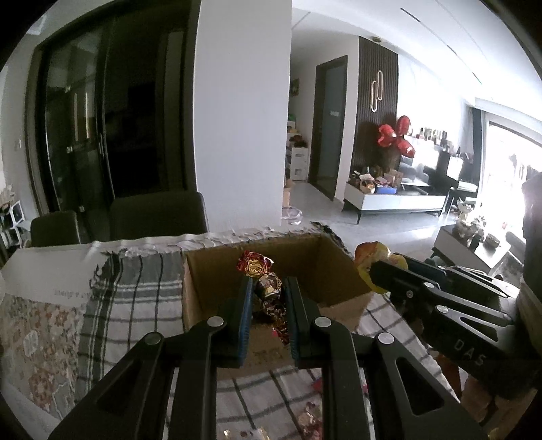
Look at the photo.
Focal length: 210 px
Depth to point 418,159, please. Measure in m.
The depth is 2.399 metres.

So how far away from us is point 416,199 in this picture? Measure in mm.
Somewhere near 2294 millimetres.

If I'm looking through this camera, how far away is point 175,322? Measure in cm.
33.6 centimetres or so.

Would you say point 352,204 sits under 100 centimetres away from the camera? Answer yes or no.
No.

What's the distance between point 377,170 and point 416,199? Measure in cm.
Looks like 72.9 centimetres.

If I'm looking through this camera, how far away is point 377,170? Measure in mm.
Estimated at 2254 millimetres.

